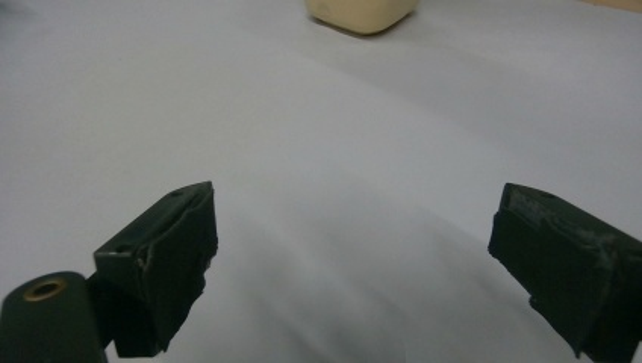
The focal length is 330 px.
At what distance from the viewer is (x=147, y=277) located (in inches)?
2.39

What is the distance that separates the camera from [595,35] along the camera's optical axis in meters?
0.26

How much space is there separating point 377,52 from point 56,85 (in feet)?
0.79

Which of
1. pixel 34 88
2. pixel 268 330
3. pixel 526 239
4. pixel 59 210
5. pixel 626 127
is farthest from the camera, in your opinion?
pixel 34 88

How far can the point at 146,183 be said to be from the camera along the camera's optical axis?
17.6 cm

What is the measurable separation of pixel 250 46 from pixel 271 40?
0.73 inches

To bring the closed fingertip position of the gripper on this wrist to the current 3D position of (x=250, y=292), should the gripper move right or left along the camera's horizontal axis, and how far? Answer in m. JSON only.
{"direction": "left", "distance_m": 0.038}

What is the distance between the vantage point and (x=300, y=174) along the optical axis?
0.18 m

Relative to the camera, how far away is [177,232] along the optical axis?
0.07 meters

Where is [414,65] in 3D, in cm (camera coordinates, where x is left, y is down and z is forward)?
(-6.9, -8.5, 24.1)

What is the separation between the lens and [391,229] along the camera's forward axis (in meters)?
0.15

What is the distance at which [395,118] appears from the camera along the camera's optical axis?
8.00 inches

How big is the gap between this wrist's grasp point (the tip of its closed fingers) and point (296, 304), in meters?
0.05

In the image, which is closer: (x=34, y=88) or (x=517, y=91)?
(x=517, y=91)

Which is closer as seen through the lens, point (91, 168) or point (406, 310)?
point (406, 310)

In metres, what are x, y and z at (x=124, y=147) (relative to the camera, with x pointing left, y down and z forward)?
(0.116, -0.020, 0.195)

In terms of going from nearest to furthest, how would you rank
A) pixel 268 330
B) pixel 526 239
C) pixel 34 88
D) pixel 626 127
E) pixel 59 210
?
pixel 526 239, pixel 268 330, pixel 59 210, pixel 626 127, pixel 34 88

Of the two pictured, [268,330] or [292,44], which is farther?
[292,44]

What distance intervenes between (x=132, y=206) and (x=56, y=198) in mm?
43

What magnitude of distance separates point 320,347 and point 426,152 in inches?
4.57

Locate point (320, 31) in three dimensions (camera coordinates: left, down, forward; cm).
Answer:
(0.0, -12.8, 27.9)

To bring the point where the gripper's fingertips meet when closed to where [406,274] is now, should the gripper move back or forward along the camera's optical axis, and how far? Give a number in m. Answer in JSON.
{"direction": "forward", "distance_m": 0.026}

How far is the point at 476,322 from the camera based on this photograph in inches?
4.92

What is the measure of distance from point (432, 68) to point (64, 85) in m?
0.27

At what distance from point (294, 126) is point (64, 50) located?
224mm

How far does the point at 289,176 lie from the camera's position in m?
0.18

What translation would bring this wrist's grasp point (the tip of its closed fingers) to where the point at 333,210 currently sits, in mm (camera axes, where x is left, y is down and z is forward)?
(2, 8, 48)
